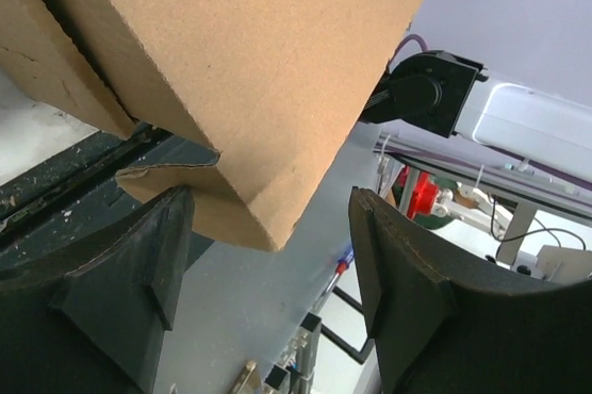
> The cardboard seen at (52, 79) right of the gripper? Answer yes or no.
No
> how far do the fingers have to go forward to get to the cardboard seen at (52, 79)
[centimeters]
1.6
